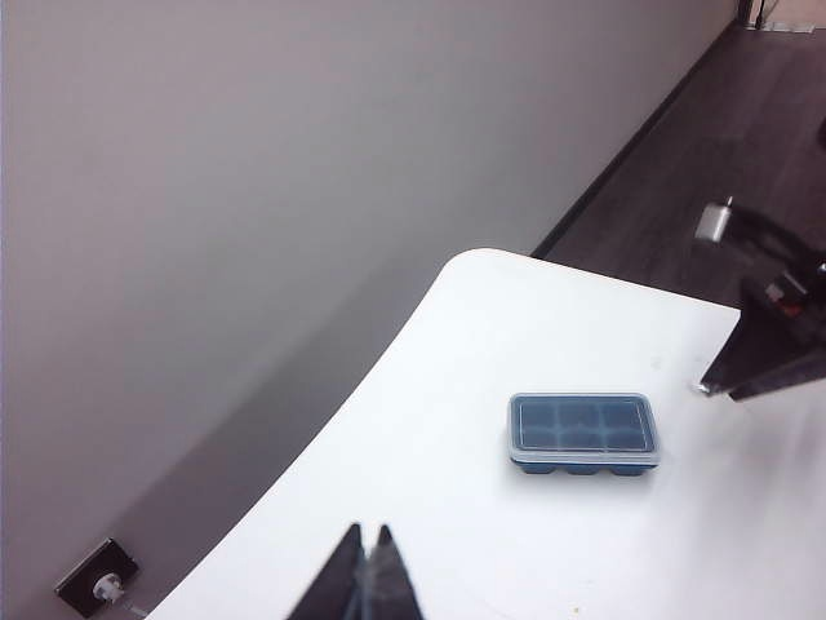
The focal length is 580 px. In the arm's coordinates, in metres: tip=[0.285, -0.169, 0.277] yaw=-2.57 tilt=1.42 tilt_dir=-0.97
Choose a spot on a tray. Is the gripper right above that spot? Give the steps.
Tray: pixel (581, 466)
Going straight down, the gripper lands: below the image
Gap right in the image: about 0.065 m
Gap up in the image: about 0.235 m
Image right, in the arm's axes = (cos(yaw), sin(yaw)) = (cos(-2.57), sin(-2.57)) = (-0.841, -0.541)
Image up, in the arm's axes = (-sin(yaw), cos(yaw)) = (0.541, -0.841)
Move = gap right * image right + gap up * image up = 0.065 * (-0.841, -0.541) + 0.235 * (0.541, -0.841) = (0.072, -0.233) m
Target = tip + move = (0.285, -0.169) + (0.072, -0.233) = (0.357, -0.402) m
Distance to move = sqrt(0.072^2 + (-0.233)^2) = 0.244 m
Lined up (within 0.02 m)? 0.244 >= 0.02, so no
